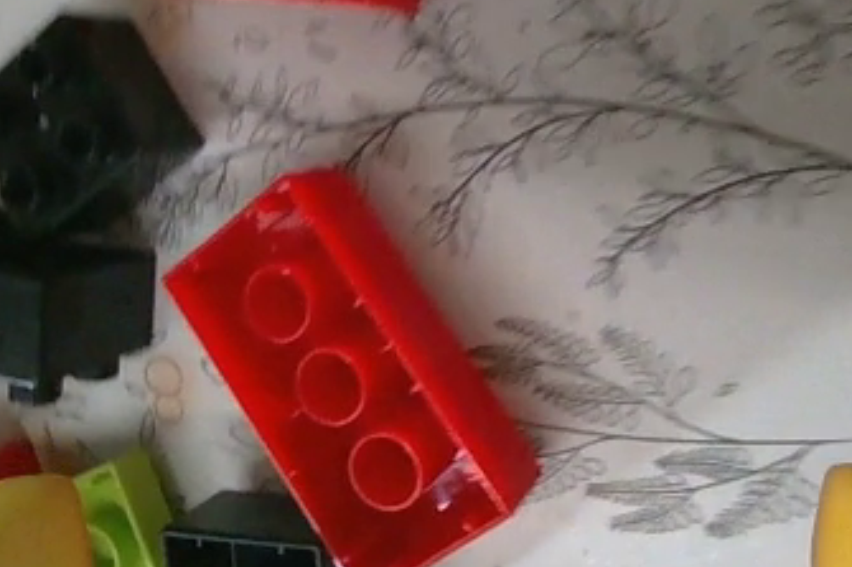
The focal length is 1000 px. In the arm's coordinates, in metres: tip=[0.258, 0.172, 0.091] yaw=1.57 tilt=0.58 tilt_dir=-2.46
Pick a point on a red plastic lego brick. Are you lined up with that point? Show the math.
Red plastic lego brick: pixel (385, 428)
Going straight down, the gripper lands at: (623, 356)
Offset right in the picture ~ -0.033 m
Offset up in the picture ~ -0.009 m
Picture right, in the arm's axes = (cos(yaw), sin(yaw)) = (cos(1.57), sin(1.57)) = (0.001, 1.000)
Picture up, in the arm's axes = (-sin(yaw), cos(yaw)) = (-1.000, 0.001)
Move = offset right * picture right + offset up * picture up = -0.033 * (0.001, 1.000) + (-0.009) * (-1.000, 0.001) = (0.009, -0.033) m
Goal = tip + move = (0.258, 0.172) + (0.009, -0.033) = (0.267, 0.139) m
Distance to move = sqrt(0.009**2 + (-0.033)**2) = 0.034 m
Lined up (within 0.02 m)? 0.034 >= 0.02, so no
